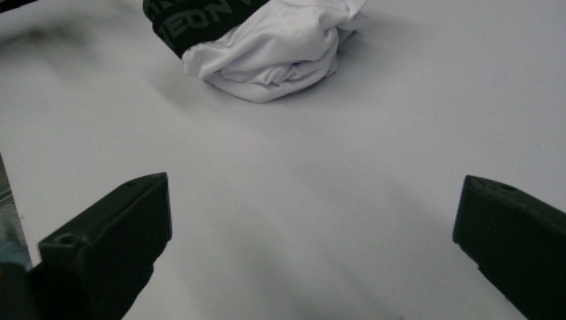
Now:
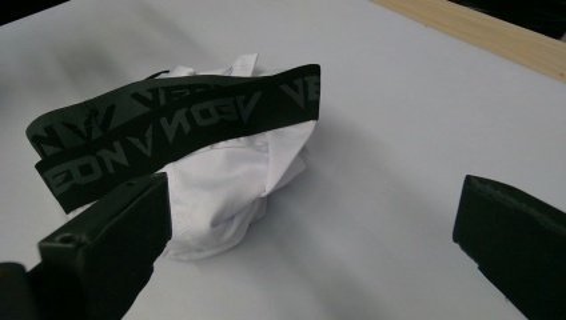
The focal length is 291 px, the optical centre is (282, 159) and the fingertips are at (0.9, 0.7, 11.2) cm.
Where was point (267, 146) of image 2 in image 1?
out of view
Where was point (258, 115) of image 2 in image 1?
out of view
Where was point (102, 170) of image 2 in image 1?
[208, 20]
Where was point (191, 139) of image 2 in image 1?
out of view
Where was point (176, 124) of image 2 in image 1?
out of view
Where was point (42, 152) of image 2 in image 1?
[159, 7]
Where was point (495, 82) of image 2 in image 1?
out of view
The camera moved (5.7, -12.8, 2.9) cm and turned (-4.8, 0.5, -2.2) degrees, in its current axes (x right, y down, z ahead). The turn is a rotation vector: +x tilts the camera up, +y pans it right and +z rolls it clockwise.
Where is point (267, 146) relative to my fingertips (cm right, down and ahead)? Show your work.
Match in image 1: out of view, so can't triangulate
Depth ~ 18.0 cm
Right of the camera = (x - centre x) * depth / focal length = (267 - 282) * 18.0 / 291 = -0.9 cm
Down from the camera = (y - centre y) * depth / focal length = (146 - 159) * 18.0 / 291 = -0.8 cm
From the fingertips = (right, down, depth) - fingertips = (-0.9, -0.8, 18.0) - (0.9, 0.7, 11.2) = (-1.8, -1.5, 6.8) cm
If I closed now, would that point be between the fingertips? no
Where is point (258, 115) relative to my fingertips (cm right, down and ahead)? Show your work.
Match in image 1: out of view, so can't triangulate
Depth ~ 19.6 cm
Right of the camera = (x - centre x) * depth / focal length = (258 - 282) * 19.6 / 291 = -1.6 cm
Down from the camera = (y - centre y) * depth / focal length = (115 - 159) * 19.6 / 291 = -3.0 cm
From the fingertips = (right, down, depth) - fingertips = (-1.6, -3.0, 19.6) - (0.9, 0.7, 11.2) = (-2.5, -3.7, 8.4) cm
If I closed now, would that point be between the fingertips? no
